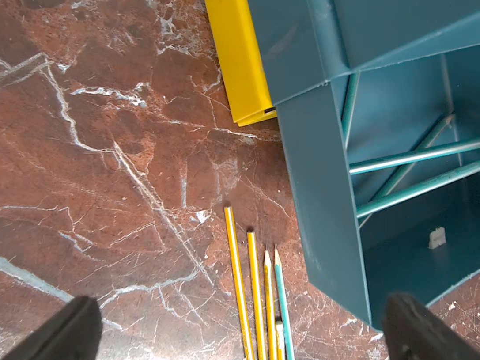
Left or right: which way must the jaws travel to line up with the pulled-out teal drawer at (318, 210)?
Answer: right
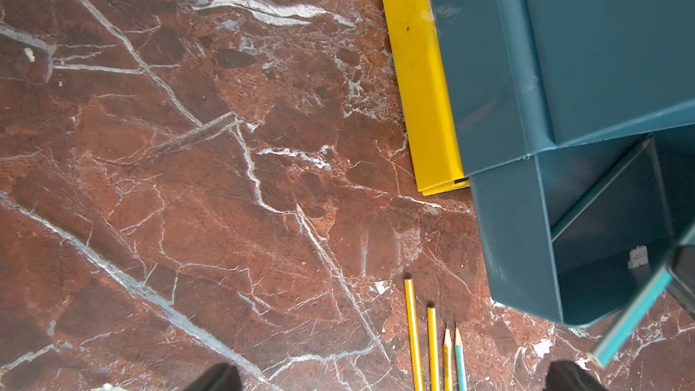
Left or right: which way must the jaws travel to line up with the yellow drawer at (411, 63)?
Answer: right
